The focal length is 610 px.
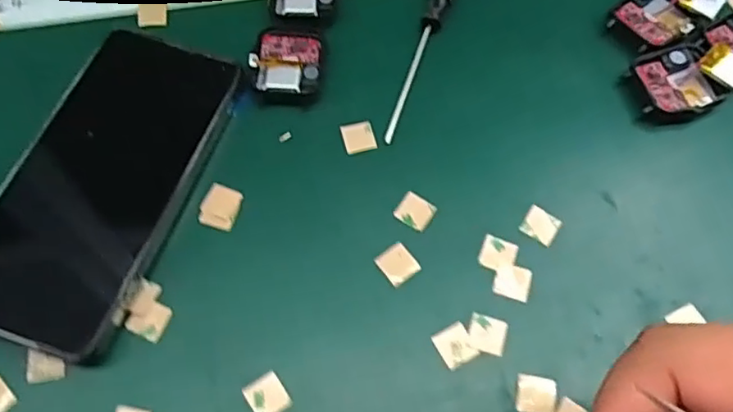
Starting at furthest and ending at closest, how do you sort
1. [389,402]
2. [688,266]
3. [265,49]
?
[265,49] → [688,266] → [389,402]

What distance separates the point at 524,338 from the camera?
0.269m

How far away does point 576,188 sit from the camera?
300 mm

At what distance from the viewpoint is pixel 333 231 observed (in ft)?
0.949

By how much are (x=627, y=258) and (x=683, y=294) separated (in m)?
0.028

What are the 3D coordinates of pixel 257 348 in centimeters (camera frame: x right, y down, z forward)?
(-4.7, 6.2, 26.5)

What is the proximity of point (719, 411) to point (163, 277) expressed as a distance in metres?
0.221

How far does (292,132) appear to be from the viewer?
1.015 feet

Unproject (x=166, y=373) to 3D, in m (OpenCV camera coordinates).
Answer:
(-0.086, 0.071, 0.262)

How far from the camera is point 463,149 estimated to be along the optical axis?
30.4 centimetres

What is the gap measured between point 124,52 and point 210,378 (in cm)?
18.4

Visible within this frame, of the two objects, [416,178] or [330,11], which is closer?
[416,178]

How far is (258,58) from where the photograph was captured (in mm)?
315

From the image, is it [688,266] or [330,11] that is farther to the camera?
[330,11]

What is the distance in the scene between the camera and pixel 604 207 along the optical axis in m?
0.296

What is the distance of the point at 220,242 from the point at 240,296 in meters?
0.028

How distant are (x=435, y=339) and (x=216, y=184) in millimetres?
128

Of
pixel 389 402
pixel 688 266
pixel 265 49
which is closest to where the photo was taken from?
pixel 389 402

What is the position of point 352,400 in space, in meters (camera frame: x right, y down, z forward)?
(-0.006, 0.082, 0.256)

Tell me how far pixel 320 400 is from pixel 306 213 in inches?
3.40

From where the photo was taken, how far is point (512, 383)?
0.856 ft

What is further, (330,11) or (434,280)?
(330,11)

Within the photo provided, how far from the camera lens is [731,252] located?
294 millimetres
